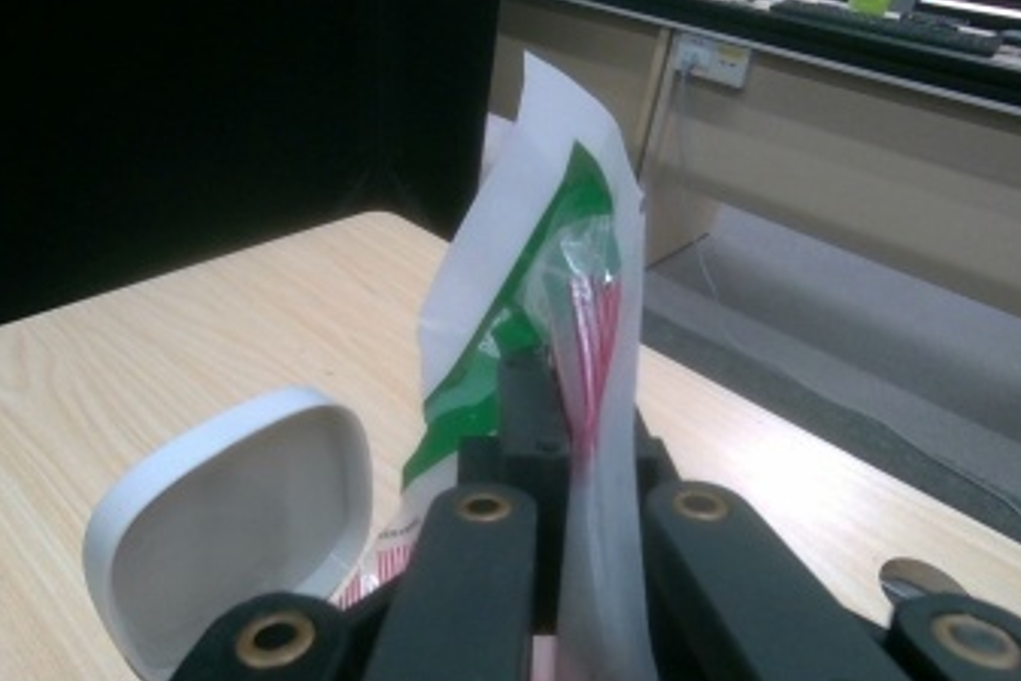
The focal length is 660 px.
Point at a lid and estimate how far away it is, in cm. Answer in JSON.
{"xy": [228, 522], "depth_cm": 16.3}
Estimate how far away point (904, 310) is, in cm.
205.9
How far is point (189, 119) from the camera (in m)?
0.922
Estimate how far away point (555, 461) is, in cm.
8.0
